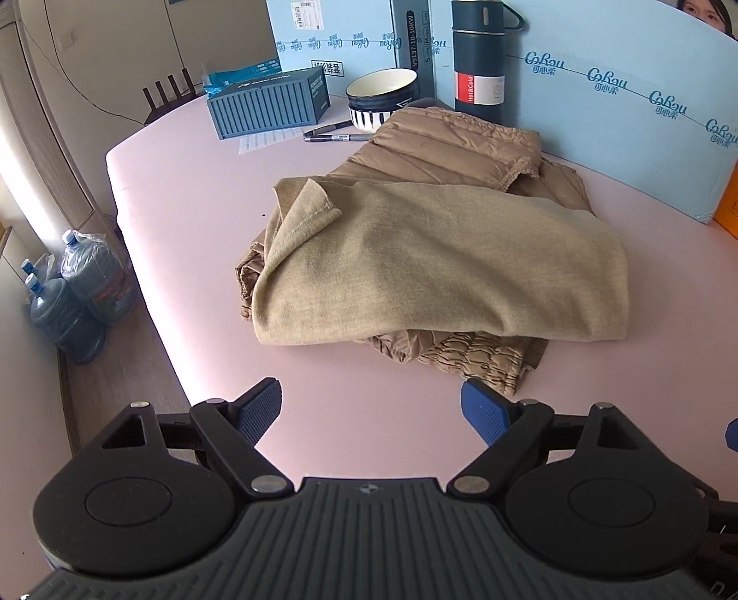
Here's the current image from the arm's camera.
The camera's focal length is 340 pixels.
Tell me how far into the scene the quilted jacket at (443, 139) sits, measured from the camera. Use cm. -> 35.0 centimeters.
distance camera the surface at (555, 128)
Use cm. -> 38.8 centimeters.
what is distance of the surface at (329, 361) to the camera
Use cm. -> 25.8 centimeters.
Tell me if the surface at (300, 153) is beyond 40 centimeters from the camera. -> Yes.
Taking depth into account, what's the distance between the quilted jacket at (443, 139) and the surface at (555, 128)? Use cm. -> 19.1 centimeters.
Along the viewing direction, how far away is the surface at (282, 31)? Use cm. -> 64.5 centimeters.
